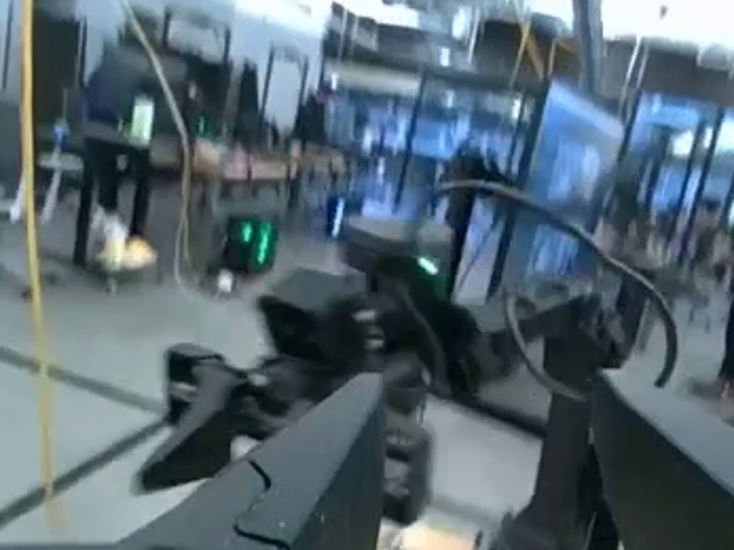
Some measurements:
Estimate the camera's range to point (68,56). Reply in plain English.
Close to 4.49 metres.
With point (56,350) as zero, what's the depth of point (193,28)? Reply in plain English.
Point (193,28) is 1.81 metres farther back.
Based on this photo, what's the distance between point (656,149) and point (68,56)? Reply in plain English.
Just about 3.93 metres.
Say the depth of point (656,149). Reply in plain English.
It's about 4.59 metres away.
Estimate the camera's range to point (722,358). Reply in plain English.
4.60 metres.
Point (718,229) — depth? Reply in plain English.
It's about 4.60 metres away.
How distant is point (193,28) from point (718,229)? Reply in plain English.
Approximately 4.11 metres.
